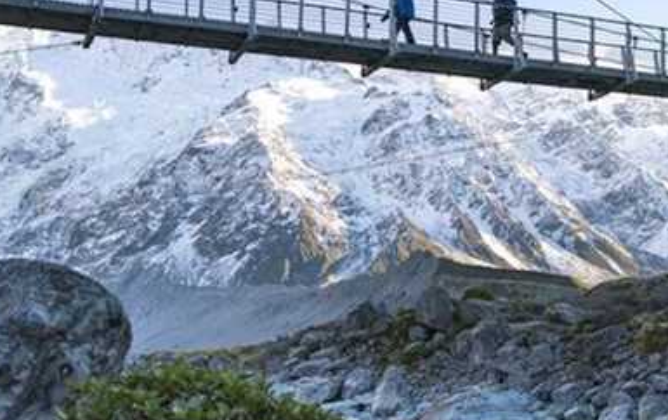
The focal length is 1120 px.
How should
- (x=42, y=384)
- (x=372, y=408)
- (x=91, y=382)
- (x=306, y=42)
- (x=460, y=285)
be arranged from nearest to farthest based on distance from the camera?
(x=91, y=382)
(x=42, y=384)
(x=306, y=42)
(x=372, y=408)
(x=460, y=285)

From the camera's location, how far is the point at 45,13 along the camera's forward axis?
18537 millimetres

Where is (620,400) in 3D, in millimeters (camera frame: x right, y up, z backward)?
(5809, -3852, -22658)

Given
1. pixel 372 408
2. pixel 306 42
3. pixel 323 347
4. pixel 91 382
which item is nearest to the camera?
pixel 91 382

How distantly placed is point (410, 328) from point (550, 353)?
9078 mm

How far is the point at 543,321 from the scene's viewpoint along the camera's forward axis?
122ft

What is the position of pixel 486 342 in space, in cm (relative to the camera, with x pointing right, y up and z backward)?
(473, -411, -3467)

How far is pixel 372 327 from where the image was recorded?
148 ft

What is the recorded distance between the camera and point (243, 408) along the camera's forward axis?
4503 mm

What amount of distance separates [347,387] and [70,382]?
31427 mm

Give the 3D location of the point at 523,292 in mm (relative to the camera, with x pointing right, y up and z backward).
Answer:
(9435, -4106, -55727)

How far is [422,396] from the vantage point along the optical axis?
104 feet

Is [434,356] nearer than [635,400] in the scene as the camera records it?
No

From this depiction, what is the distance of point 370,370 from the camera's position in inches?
1496

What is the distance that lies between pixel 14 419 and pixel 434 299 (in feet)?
115

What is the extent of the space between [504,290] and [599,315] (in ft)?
61.9

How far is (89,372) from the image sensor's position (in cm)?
619

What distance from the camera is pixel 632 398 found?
22.8 m

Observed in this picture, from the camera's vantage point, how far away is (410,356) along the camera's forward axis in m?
37.0

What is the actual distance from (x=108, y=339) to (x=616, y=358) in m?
24.0

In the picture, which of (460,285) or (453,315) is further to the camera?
(460,285)

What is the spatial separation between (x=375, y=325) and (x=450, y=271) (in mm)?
22907

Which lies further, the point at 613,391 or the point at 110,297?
the point at 613,391
